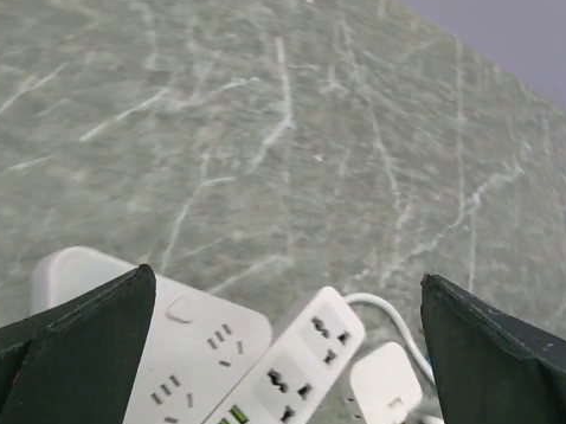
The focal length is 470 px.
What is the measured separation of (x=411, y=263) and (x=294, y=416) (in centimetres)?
20.7

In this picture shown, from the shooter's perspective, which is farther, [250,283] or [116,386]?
[250,283]

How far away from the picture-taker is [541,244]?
585 mm

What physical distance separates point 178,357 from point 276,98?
0.251 meters

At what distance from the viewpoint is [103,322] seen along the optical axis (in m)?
0.114

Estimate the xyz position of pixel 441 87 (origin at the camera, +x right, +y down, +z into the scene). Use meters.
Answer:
(0.203, -0.160, 0.591)

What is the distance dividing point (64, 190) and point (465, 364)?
255 millimetres

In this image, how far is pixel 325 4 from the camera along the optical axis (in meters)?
0.514

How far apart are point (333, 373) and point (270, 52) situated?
290 mm

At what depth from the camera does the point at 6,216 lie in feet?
0.862

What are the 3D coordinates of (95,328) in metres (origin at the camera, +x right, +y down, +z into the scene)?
(-0.044, 0.028, 0.110)

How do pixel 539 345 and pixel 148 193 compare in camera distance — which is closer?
pixel 539 345

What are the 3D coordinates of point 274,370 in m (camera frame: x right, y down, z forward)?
(-0.005, 0.096, 0.279)

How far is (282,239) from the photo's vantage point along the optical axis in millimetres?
360

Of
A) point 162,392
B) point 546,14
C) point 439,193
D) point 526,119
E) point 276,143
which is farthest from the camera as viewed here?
point 526,119

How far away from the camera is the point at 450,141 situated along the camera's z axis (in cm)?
55.4

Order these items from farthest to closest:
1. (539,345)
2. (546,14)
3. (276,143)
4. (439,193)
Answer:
(546,14)
(439,193)
(276,143)
(539,345)

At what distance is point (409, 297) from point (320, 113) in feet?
0.624

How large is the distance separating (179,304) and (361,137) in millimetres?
277

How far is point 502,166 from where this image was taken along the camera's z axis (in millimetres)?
604

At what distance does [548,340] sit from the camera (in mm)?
88

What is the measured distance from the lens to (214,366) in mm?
259

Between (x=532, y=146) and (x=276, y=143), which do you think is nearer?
(x=276, y=143)
